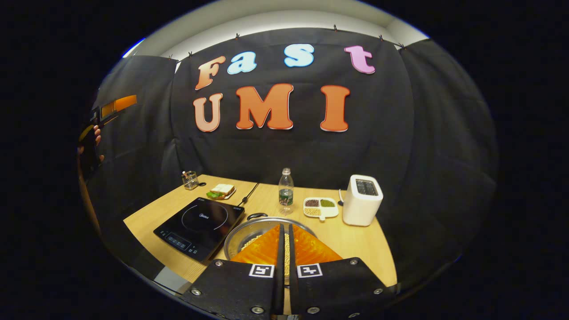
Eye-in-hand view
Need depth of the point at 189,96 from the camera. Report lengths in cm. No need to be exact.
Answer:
Its depth is about 76 cm.
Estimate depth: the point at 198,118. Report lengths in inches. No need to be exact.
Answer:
Somewhere near 33 in.
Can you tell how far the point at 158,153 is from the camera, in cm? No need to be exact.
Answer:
93 cm, roughly.
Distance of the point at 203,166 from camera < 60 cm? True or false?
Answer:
False
